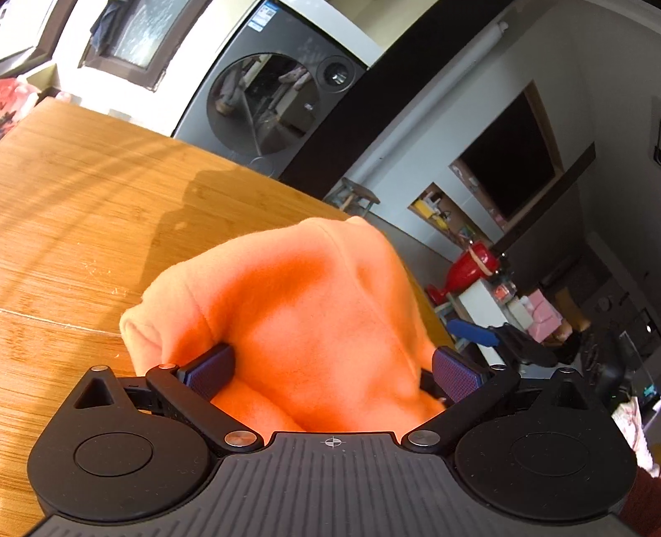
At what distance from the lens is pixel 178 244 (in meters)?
0.215

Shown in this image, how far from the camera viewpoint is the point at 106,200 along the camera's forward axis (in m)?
0.188

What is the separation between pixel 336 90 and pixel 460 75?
0.956 metres

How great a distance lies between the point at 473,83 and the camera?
68.76 inches

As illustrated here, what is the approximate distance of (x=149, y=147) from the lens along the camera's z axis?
0.878ft

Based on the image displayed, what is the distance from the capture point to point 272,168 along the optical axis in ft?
4.964

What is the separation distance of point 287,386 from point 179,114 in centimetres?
145.4

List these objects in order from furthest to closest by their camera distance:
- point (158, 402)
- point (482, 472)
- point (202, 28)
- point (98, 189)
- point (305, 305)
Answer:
point (202, 28), point (98, 189), point (305, 305), point (158, 402), point (482, 472)

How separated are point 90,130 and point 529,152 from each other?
3.153 m

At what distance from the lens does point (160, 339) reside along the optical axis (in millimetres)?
114

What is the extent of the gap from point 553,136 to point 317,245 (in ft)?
10.841

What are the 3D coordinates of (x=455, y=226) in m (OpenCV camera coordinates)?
(1.230, -0.412, 2.872)

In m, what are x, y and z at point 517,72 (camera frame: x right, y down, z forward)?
(1.435, -1.510, 1.715)

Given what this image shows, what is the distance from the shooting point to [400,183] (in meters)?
2.267

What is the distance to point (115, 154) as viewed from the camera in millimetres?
225

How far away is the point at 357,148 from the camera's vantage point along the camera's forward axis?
1575 mm

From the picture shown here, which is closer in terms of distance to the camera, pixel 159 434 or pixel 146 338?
pixel 159 434

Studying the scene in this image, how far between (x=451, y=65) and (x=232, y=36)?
1247mm

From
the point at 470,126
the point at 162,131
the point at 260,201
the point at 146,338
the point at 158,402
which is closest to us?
the point at 158,402

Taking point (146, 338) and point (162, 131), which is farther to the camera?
point (162, 131)

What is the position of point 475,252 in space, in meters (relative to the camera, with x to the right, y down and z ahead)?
(0.897, -0.100, 1.778)

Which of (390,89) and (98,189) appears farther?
(390,89)

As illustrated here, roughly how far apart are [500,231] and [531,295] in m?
1.541
